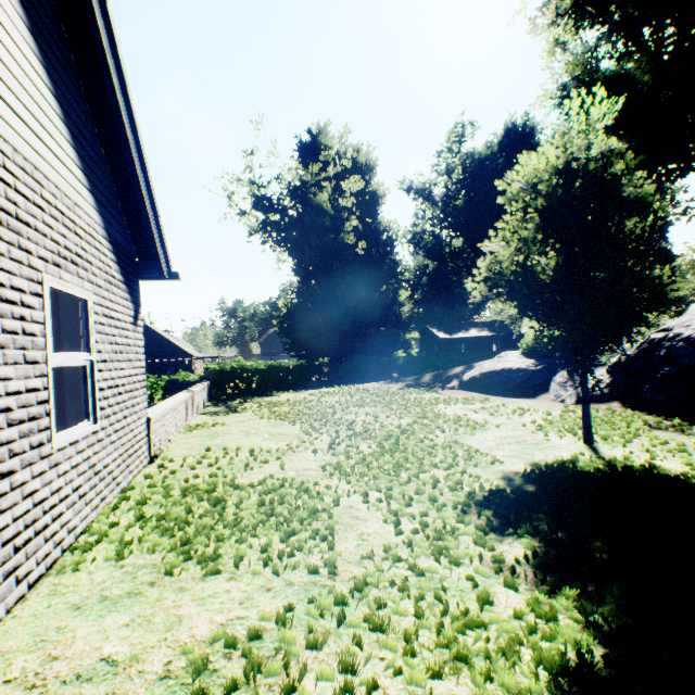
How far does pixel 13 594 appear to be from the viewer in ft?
8.21

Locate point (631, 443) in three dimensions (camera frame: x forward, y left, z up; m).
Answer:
(5.57, -4.55, -1.54)

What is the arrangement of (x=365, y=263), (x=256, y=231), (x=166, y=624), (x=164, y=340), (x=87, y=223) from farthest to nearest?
(x=164, y=340), (x=365, y=263), (x=256, y=231), (x=87, y=223), (x=166, y=624)

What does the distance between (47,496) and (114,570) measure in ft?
2.85

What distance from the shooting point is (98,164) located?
4562mm

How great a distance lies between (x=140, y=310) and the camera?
602cm

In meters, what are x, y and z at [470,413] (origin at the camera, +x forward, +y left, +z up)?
(8.85, -3.14, -1.67)

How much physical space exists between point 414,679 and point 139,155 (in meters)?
6.32

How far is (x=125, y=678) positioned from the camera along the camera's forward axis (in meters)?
1.82

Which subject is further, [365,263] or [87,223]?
[365,263]

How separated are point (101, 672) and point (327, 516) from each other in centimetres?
208

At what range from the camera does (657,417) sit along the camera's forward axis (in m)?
6.77

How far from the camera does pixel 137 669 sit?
6.14 feet

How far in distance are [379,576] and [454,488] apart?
192 centimetres

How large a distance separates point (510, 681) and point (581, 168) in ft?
21.1

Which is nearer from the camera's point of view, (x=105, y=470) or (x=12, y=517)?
(x=12, y=517)

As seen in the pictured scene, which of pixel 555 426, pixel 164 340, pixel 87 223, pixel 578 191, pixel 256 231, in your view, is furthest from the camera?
pixel 164 340

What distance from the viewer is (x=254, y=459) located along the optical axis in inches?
231

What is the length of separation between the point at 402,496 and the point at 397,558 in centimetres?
126

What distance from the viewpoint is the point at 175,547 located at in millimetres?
2992

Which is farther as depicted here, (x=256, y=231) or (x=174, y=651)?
(x=256, y=231)

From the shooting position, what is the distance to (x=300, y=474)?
513cm

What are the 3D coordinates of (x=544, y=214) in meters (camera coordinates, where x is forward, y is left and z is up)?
(5.43, -3.08, 2.08)
